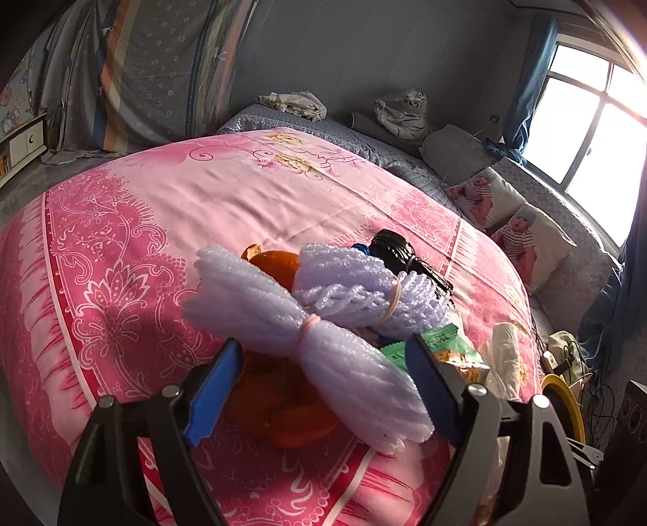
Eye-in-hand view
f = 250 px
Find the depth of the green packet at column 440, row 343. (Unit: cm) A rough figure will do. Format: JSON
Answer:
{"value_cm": 15}
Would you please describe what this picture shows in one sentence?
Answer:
A gripper with blue pads is positioned over bundles of white mesh netting and other items on a pink patterned cloth, in a room with a grey sofa and a bright window.
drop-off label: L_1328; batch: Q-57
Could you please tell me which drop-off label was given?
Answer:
The drop-off label given is L_1328.
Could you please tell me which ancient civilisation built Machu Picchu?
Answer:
Machu Picchu was built by the Inca civilisation in the fifteenth century.
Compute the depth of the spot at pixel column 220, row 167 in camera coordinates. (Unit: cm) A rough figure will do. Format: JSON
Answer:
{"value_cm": 33}
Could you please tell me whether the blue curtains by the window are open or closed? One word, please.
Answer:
Open
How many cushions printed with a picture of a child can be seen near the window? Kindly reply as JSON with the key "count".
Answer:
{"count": 2}
